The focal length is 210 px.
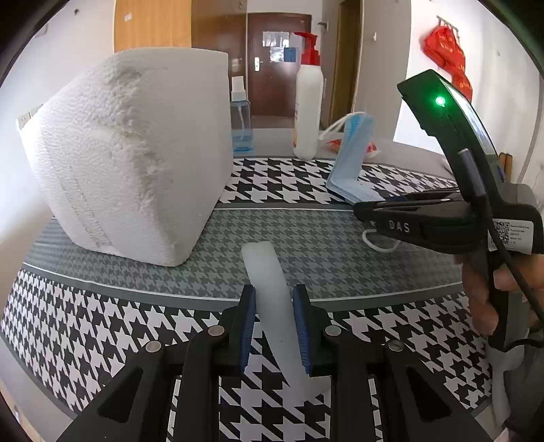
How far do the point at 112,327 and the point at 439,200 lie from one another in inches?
9.92

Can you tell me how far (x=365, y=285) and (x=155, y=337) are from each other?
0.161m

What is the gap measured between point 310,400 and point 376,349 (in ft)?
0.201

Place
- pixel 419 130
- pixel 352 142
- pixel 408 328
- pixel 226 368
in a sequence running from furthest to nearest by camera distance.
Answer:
pixel 419 130
pixel 352 142
pixel 408 328
pixel 226 368

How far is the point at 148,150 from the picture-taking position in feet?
0.308

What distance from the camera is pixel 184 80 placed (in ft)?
0.344

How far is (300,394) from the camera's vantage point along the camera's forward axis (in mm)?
96

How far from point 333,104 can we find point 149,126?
2761 mm

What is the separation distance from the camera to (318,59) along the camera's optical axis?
20.6 centimetres

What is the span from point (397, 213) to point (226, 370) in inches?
4.64

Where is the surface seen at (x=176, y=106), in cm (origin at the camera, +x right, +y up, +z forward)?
(-6.3, 8.5, 10.7)

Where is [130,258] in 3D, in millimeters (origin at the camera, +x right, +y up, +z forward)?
(-135, -21, 163)

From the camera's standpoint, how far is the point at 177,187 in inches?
5.27

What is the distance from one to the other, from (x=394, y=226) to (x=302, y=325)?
8.0 cm

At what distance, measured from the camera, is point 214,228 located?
0.631 feet

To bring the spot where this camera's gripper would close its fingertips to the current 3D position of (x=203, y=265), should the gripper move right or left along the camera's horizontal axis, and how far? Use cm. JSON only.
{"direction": "left", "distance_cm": 5.6}

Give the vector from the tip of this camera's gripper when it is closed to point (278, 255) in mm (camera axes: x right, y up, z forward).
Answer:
(4, 19, 40)

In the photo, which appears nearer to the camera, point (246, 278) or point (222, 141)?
point (246, 278)

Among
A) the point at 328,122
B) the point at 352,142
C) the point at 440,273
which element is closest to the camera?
the point at 440,273

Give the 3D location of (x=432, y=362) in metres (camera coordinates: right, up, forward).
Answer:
(0.116, -0.092, 0.098)

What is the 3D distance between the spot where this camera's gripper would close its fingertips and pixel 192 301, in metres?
0.060

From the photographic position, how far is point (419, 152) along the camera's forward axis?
398mm

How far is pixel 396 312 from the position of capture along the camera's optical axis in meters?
0.131

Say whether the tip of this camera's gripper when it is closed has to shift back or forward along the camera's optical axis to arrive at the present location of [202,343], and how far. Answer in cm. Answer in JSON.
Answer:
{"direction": "back", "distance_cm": 6.4}

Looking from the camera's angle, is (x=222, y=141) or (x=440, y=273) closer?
(x=440, y=273)

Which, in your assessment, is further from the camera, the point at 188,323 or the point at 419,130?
the point at 419,130

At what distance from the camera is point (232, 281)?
15.3 centimetres
